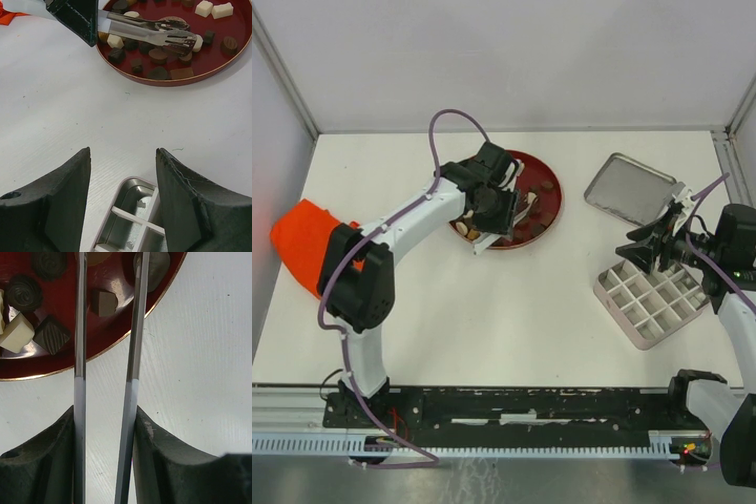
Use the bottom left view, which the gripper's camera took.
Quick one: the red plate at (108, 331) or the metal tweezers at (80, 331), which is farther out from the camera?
The red plate.

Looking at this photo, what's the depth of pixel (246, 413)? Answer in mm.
321mm.

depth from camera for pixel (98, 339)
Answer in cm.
20.5cm.

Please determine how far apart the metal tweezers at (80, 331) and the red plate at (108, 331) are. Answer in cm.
9.8cm.

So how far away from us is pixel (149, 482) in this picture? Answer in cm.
7.7cm.

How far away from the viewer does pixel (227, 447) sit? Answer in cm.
34.2cm.

